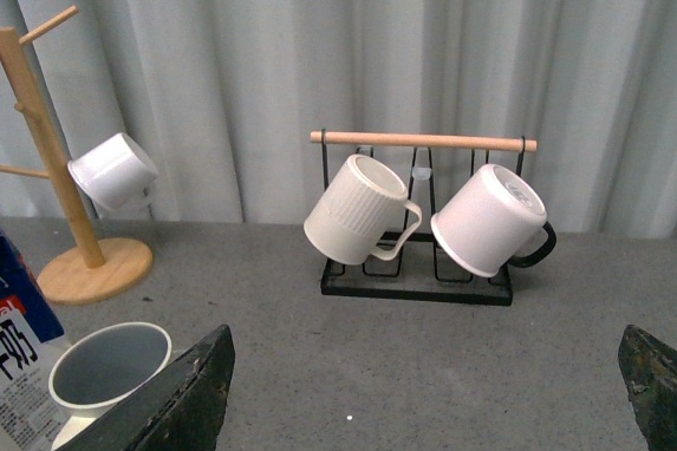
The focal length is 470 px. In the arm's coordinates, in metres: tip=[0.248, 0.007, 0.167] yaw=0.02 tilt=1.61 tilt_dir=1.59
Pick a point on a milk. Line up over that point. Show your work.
Milk: pixel (18, 374)
Going straight down, the gripper lands: below the picture
Error right in the picture ≈ -0.255 m
Error up in the picture ≈ 0.153 m
Picture right, in the arm's axes = (cos(yaw), sin(yaw)) = (cos(0.02), sin(0.02)) = (1.000, 0.020)
Picture up, in the arm's axes = (-sin(yaw), cos(yaw)) = (-0.020, 1.000)
Move = error right × picture right + error up × picture up = -0.255 × (1.000, 0.020) + 0.153 × (-0.020, 1.000) = (-0.258, 0.148) m
Target = tip + move = (0.248, 0.007) + (-0.258, 0.148) = (-0.010, 0.155) m
Length of the move = √((-0.258)² + 0.148²) = 0.297 m
Lined up already (within 0.02 m)? 0.297 ≥ 0.02, so no
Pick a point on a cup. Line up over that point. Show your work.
Cup: pixel (108, 370)
Going straight down, the gripper lands: below the picture
Error right in the picture ≈ -0.226 m
Error up in the picture ≈ 0.195 m
Picture right, in the arm's axes = (cos(yaw), sin(yaw)) = (cos(0.02), sin(0.02)) = (1.000, 0.020)
Picture up, in the arm's axes = (-sin(yaw), cos(yaw)) = (-0.020, 1.000)
Move = error right × picture right + error up × picture up = -0.226 × (1.000, 0.020) + 0.195 × (-0.020, 1.000) = (-0.230, 0.190) m
Target = tip + move = (0.248, 0.007) + (-0.230, 0.190) = (0.018, 0.197) m
Length of the move = √((-0.230)² + 0.190²) = 0.298 m
Lined up already (within 0.02 m)? 0.298 ≥ 0.02, so no
